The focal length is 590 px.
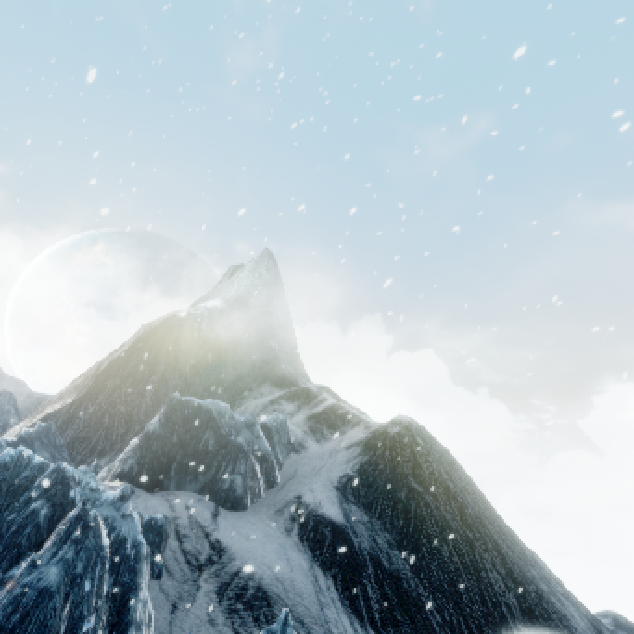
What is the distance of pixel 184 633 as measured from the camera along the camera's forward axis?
13.9 meters

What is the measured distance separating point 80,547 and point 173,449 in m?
8.89

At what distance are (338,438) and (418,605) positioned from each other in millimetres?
11587

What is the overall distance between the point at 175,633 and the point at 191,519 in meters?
4.78

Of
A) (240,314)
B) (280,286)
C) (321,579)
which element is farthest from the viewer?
(280,286)

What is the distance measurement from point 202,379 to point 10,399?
49.3 m

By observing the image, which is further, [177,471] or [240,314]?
[240,314]

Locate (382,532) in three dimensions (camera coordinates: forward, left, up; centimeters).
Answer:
(1996, -217, -747)

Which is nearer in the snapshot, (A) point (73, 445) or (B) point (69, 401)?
(A) point (73, 445)

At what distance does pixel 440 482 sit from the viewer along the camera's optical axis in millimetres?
22865

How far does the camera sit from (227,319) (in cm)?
4760

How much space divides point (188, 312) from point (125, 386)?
426 inches

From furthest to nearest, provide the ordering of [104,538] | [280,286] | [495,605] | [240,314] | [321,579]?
1. [280,286]
2. [240,314]
3. [495,605]
4. [321,579]
5. [104,538]

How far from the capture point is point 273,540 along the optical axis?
18.4m

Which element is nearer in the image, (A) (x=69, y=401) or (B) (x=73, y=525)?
(B) (x=73, y=525)

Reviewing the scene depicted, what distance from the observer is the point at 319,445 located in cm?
2768

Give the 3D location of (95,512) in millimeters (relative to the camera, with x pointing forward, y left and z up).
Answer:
(13882, 5421, -4840)

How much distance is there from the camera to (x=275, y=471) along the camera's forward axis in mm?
22842

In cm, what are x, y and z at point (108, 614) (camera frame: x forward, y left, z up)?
(1249, 463, -663)

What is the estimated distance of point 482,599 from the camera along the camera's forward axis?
1865 cm

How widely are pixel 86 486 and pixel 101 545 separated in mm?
3025

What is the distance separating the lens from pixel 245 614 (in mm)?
14873

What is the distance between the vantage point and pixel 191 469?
21.5 m
